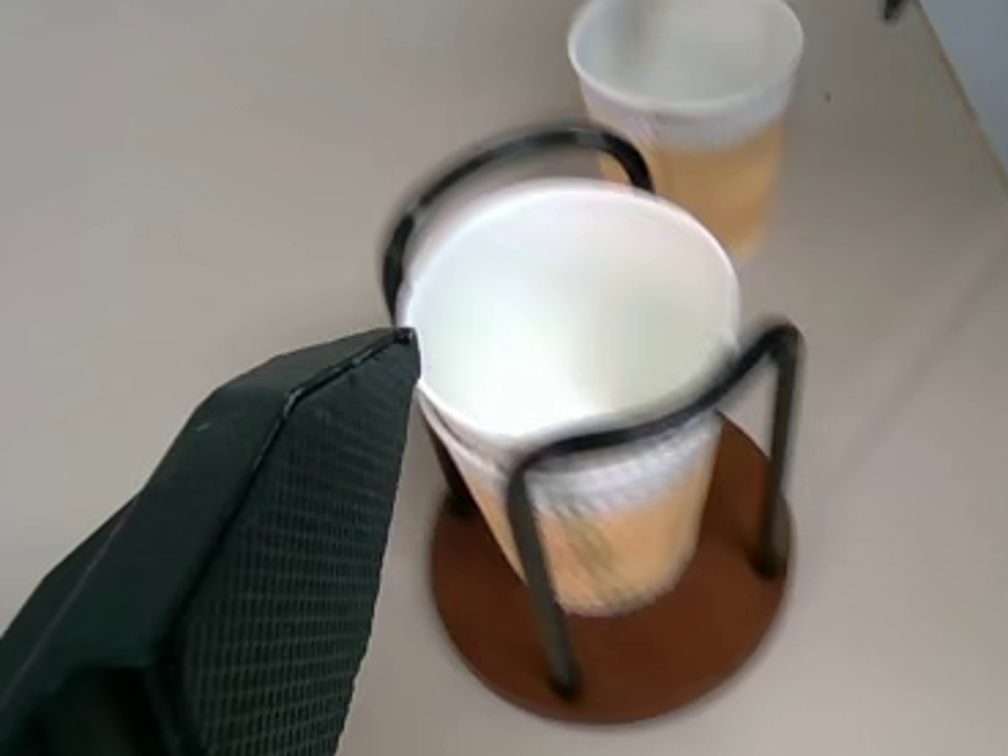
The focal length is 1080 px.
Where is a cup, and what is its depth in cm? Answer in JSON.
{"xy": [689, 75], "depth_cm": 35.9}
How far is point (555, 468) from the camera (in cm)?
21.3
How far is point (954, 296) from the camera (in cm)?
36.9
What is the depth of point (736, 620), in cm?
29.0
